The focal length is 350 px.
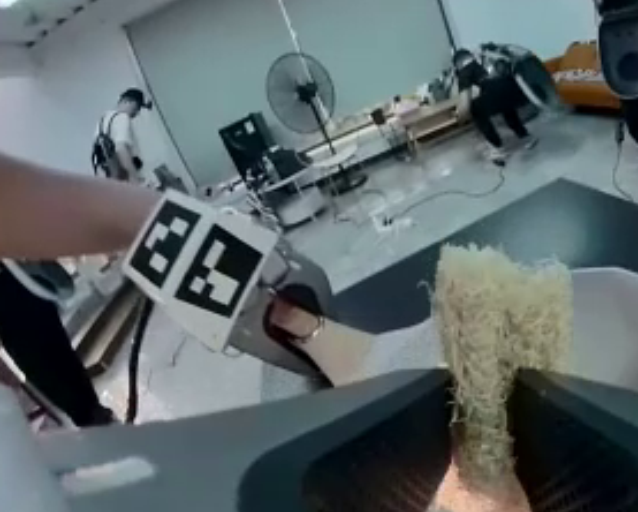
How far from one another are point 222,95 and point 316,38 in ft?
3.82

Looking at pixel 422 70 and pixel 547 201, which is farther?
pixel 422 70

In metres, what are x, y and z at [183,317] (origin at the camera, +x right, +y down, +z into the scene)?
(-0.090, 0.040, 0.249)

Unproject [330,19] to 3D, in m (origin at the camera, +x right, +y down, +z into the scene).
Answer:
(-0.072, -2.420, 3.287)

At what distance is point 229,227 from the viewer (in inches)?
9.99

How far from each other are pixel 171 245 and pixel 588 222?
409 mm

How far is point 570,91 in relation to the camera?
2.23 meters

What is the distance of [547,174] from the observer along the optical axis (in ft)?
6.11

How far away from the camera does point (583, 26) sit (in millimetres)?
2155

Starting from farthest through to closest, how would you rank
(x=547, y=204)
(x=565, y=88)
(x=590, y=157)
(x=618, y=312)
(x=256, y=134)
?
(x=256, y=134), (x=565, y=88), (x=590, y=157), (x=547, y=204), (x=618, y=312)

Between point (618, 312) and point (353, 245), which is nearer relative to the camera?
point (618, 312)

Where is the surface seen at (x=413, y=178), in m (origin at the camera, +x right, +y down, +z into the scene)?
(0.786, -0.668, 2.920)

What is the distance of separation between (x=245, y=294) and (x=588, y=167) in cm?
226.0

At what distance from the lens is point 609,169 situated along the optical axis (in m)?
1.50

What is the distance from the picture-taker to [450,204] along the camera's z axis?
221.4 cm

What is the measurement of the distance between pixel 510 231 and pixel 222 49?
3.97 m

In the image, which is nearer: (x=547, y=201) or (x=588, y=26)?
(x=547, y=201)

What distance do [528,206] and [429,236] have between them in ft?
5.50

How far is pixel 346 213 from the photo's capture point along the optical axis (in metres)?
2.96

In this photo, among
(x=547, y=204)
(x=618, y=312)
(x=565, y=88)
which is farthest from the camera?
(x=565, y=88)

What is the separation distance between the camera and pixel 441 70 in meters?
3.43

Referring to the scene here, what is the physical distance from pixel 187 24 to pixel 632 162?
4.28 metres

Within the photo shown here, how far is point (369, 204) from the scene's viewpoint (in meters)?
2.90
